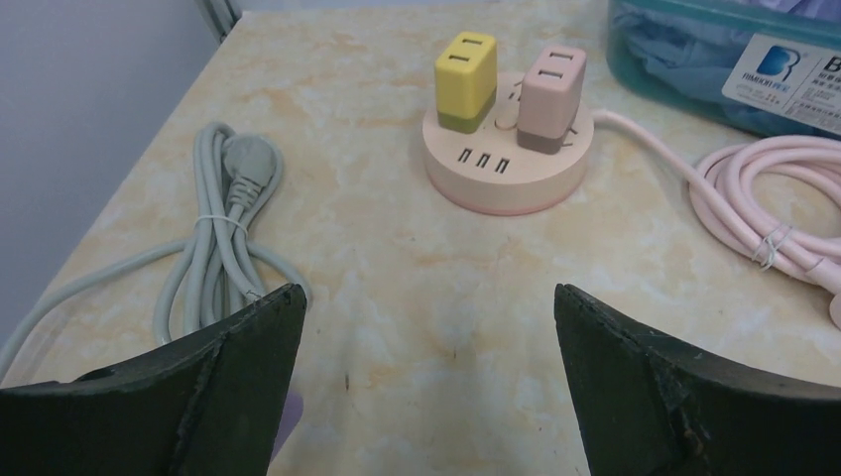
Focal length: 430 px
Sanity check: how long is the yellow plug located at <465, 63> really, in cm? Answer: 5.9 centimeters
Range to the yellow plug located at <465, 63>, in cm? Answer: 23.9 centimeters
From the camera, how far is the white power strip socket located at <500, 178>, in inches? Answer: 9.7 inches
